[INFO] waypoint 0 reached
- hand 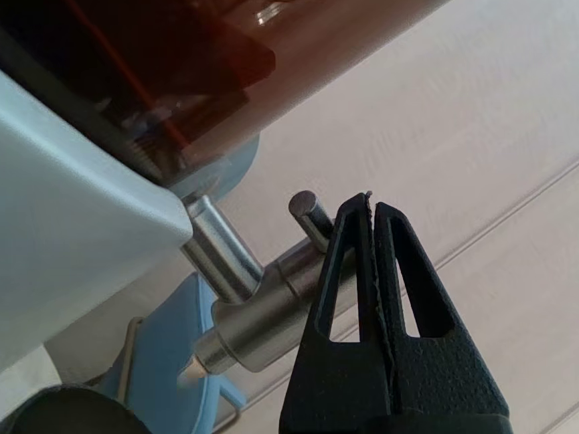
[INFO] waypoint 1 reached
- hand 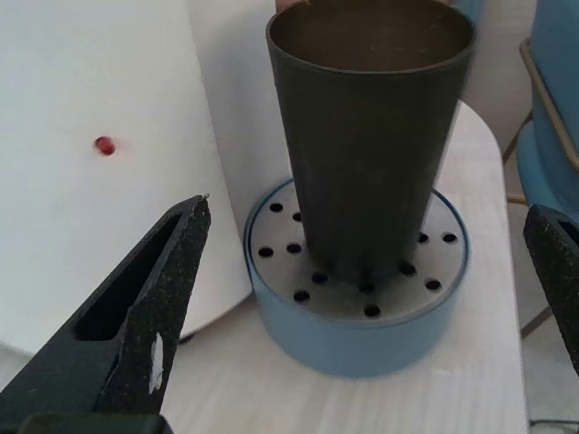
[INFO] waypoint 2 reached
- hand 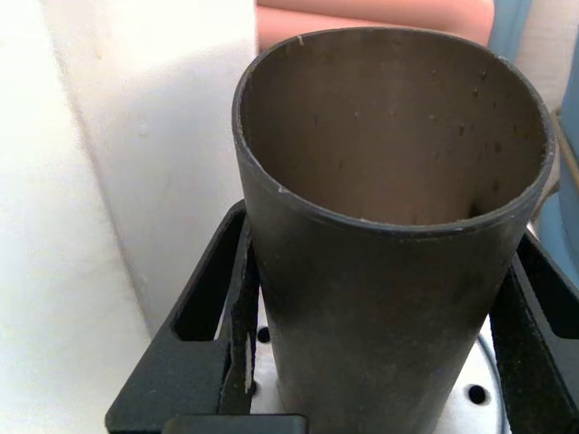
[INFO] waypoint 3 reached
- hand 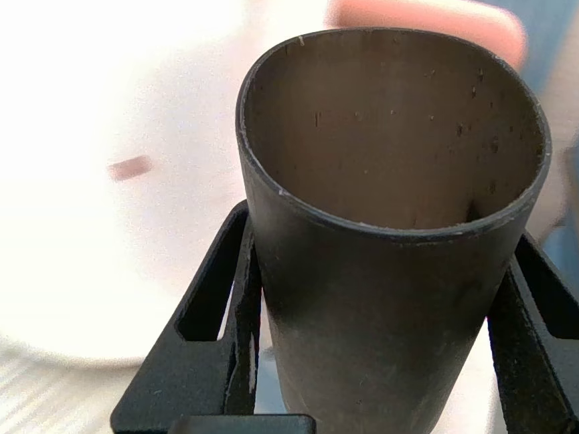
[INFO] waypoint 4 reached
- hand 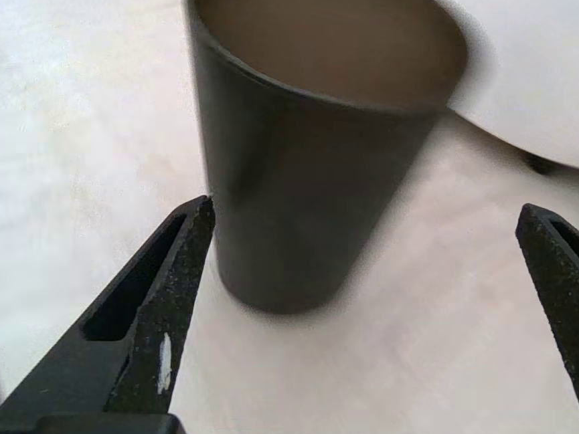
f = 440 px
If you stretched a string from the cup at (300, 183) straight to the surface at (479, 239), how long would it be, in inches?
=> 5.2
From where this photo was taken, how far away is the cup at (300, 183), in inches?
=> 4.6
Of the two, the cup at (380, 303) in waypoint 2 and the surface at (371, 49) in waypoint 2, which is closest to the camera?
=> cup at (380, 303) in waypoint 2
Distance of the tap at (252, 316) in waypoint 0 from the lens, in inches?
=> 5.6
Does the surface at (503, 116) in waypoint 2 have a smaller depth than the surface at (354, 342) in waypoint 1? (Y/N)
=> Y.
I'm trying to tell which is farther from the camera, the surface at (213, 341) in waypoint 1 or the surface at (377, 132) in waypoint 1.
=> surface at (213, 341) in waypoint 1
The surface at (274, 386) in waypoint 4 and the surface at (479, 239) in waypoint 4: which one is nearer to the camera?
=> surface at (274, 386) in waypoint 4
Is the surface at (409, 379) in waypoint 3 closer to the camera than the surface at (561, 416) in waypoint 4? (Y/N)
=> Y.
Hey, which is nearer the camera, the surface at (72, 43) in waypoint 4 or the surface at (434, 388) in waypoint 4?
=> surface at (434, 388) in waypoint 4
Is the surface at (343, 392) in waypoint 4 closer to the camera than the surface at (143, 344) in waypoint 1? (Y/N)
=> N.
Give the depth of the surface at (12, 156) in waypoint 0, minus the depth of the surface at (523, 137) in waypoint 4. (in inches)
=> -7.3
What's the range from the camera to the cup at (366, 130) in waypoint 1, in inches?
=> 6.0
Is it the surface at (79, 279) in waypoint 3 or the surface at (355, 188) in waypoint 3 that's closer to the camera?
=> surface at (355, 188) in waypoint 3
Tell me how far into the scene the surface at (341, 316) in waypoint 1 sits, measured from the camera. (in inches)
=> 7.9
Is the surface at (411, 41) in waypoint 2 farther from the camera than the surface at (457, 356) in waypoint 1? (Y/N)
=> N.
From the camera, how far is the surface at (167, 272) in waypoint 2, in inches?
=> 5.6
